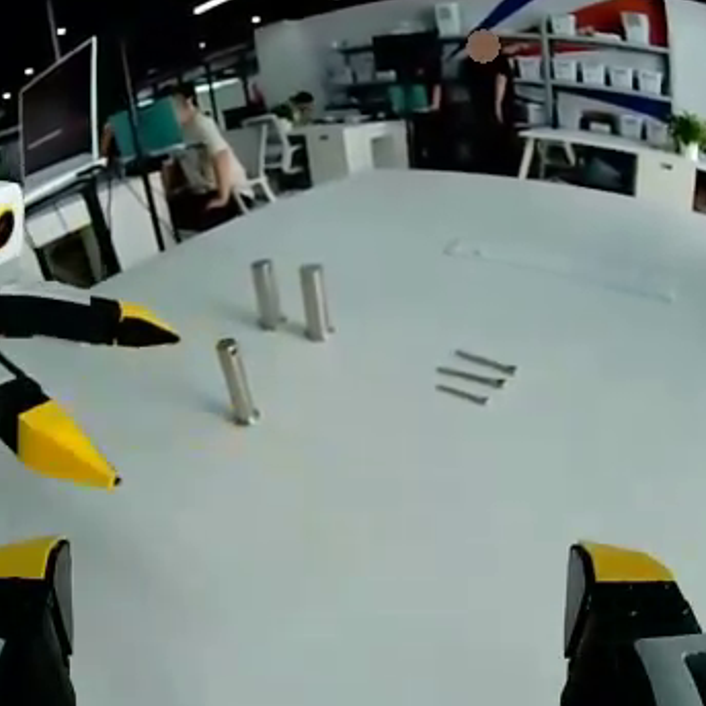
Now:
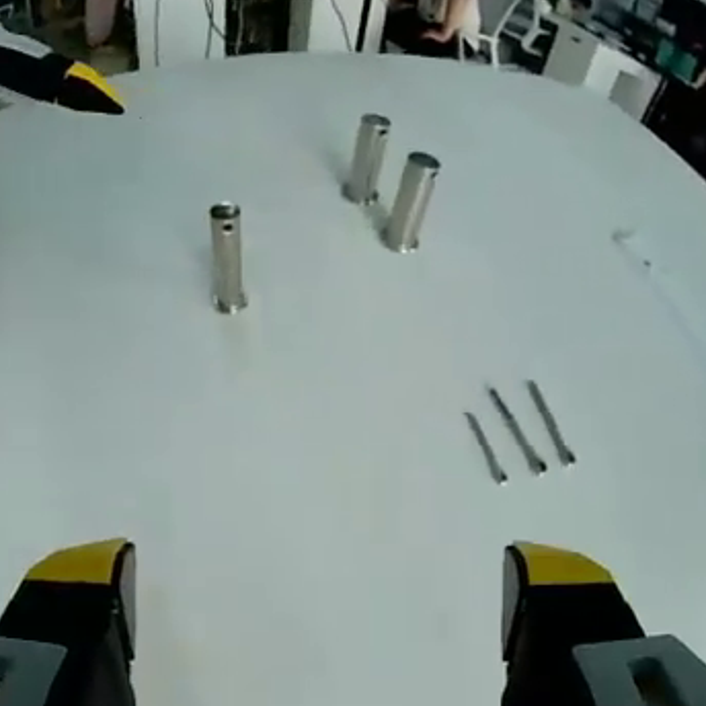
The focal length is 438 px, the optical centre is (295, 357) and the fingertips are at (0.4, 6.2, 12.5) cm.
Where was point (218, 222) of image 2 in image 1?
[225, 351]
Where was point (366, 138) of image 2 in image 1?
[260, 279]
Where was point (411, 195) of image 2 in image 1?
[314, 298]
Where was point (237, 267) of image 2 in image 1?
[245, 384]
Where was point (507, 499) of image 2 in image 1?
[492, 412]
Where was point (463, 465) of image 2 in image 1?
[455, 409]
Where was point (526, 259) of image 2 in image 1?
[404, 297]
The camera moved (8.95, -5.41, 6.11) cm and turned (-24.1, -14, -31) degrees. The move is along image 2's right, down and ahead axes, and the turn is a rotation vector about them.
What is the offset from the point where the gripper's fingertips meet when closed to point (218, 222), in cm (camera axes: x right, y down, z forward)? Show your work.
Match in image 1: (225, 351)
Lens distortion: small
Corrected for the turn = (225, 351) rotated by (24.1, 14, 31) degrees = (395, 153)
Shift in x = 395 - 218 = 177 px
Pixels from centre = 395 - 295 = 100 px
Depth = (focal length × move right - pixels from centre × move ahead) / shift = (438 × 8.95 - 100 × 6.11) / 177 = (3920.1 - 611) / 177 = 3309.1 / 177 = 18.7 cm
Right of the camera ≈ -3.4 cm
Down from the camera ≈ -6.0 cm
Offset = (right, down, depth) - fingertips = (-3.4, -6.0, 18.7) - (0.4, 6.2, 12.5) = (-3.8, -12.2, 6.2) cm
Is that point where the fingertips would close? no
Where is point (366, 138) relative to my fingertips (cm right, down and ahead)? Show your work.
Match in image 1: (260, 279)
Lens distortion: noticeable, but triangulation still works here
Corrected for the turn = (260, 279) rotated by (24.1, 14, 31) degrees = (480, 87)
Shift in x = 480 - 366 = 114 px
Pixels from centre = 480 - 295 = 185 px
Depth = (focal length × move right - pixels from centre × move ahead) / shift = (438 × 8.95 - 185 × 6.11) / 114 = (3920.1 - 1130.35) / 114 = 2789.75 / 114 = 24.5 cm
Right of the camera ≈ 4.4 cm
Down from the camera ≈ -13.6 cm
Offset = (right, down, depth) - fingertips = (4.4, -13.6, 24.5) - (0.4, 6.2, 12.5) = (4.0, -19.8, 12.0) cm
Is that point where the fingertips would close? no
